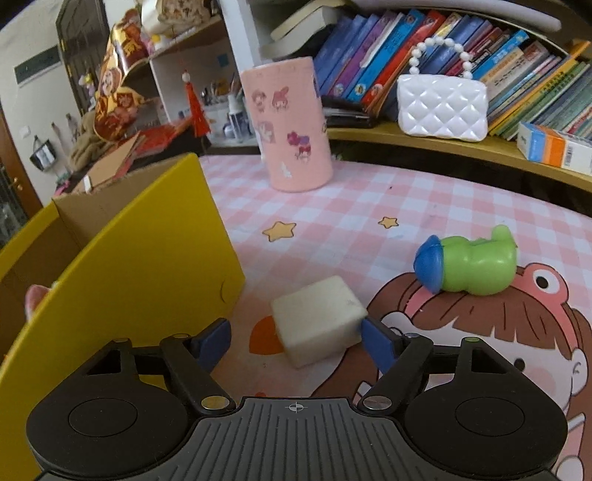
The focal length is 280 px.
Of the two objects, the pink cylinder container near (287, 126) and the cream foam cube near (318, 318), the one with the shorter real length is the cream foam cube.
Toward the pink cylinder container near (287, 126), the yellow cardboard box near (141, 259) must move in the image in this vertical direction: up.
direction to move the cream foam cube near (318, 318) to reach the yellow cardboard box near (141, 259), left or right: left
